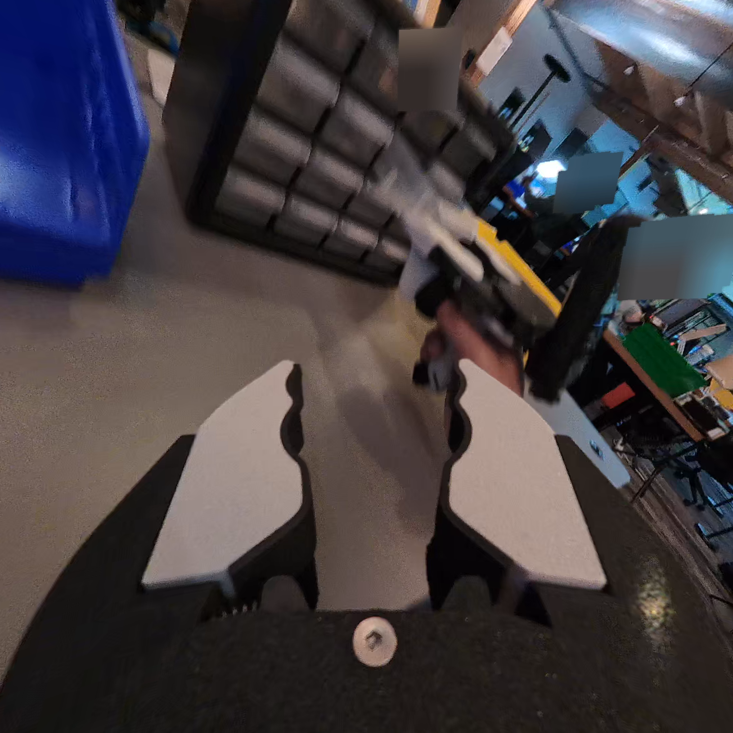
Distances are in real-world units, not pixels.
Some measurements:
Query: Could you work out the distance between pixel x=187, y=23 and pixel x=386, y=167?
Result: 7.8 in
Query: Range to pixel x=308, y=729?
Result: 1.5 in
Query: I want the one farther from the camera, pixel x=721, y=375 or pixel x=187, y=23.
Result: Pixel x=721, y=375
Query: In three-dimensional space, how far apart are pixel x=519, y=10 and pixel x=135, y=571?
Result: 264.9 in
Query: I need to know: is pixel x=386, y=167 nearer the camera than pixel x=497, y=243 is?
Result: Yes
Query: How far away from the viewer does pixel x=135, y=571 sit?
Result: 2.4 in
Query: Find the depth of pixel x=519, y=10.
Result: 186.1 in
